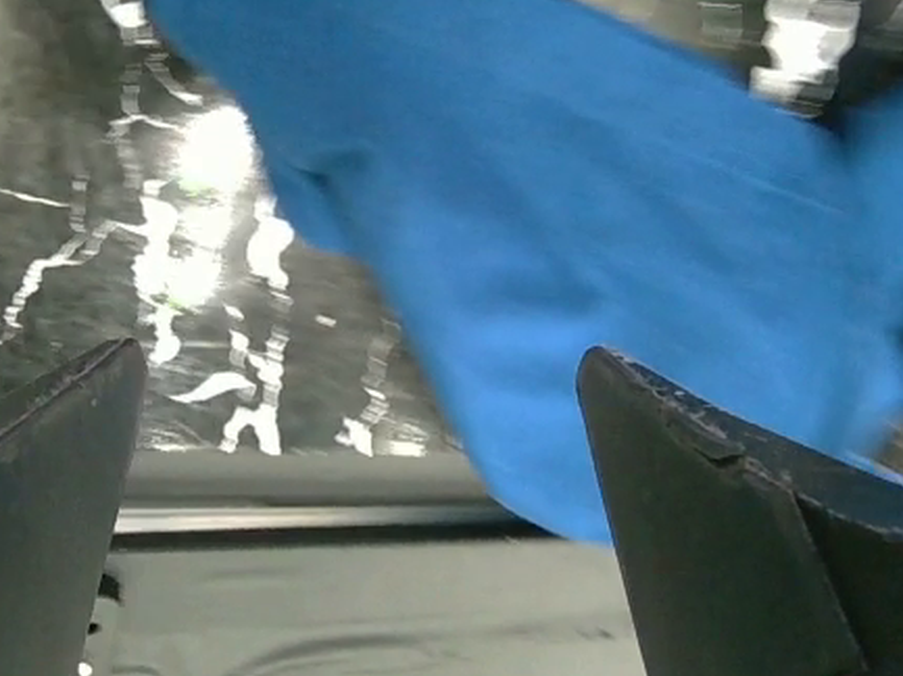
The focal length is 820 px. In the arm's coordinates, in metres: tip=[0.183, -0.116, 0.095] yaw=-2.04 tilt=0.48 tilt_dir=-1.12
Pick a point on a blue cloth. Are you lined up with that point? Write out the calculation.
Blue cloth: at (551, 184)
Where the gripper would land: (265, 182)
Offset right in the picture: about 0.085 m
Offset up in the picture: about -0.006 m
Picture right, in the arm's axes = (cos(yaw), sin(yaw)) = (cos(-2.04), sin(-2.04)) = (-0.452, -0.892)
Picture up, in the arm's axes = (-sin(yaw), cos(yaw)) = (0.892, -0.452)
Move = offset right * picture right + offset up * picture up = 0.085 * (-0.452, -0.892) + (-0.006) * (0.892, -0.452) = (-0.044, -0.073) m
Target = tip + move = (0.183, -0.116) + (-0.044, -0.073) = (0.139, -0.189) m
Distance to move = sqrt((-0.044)^2 + (-0.073)^2) = 0.085 m
Lined up (within 0.02 m)? 0.085 >= 0.02, so no
